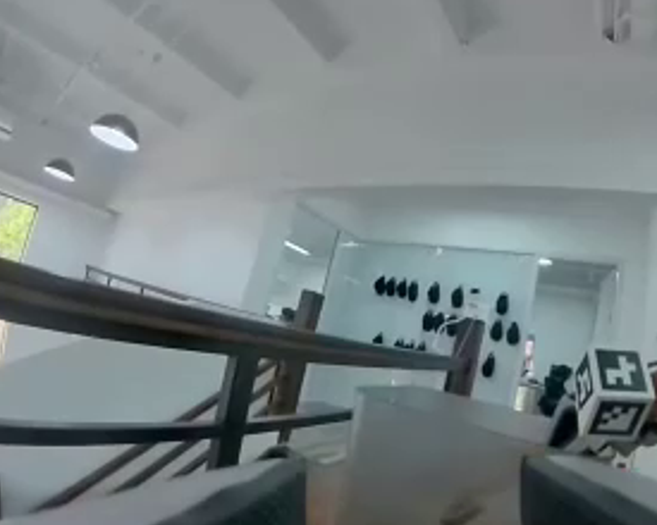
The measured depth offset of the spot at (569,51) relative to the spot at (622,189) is 0.4 m.
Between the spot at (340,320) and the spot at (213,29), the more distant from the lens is the spot at (340,320).
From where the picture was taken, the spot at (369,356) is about 1.1 m away.
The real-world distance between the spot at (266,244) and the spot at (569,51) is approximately 3.3 m.
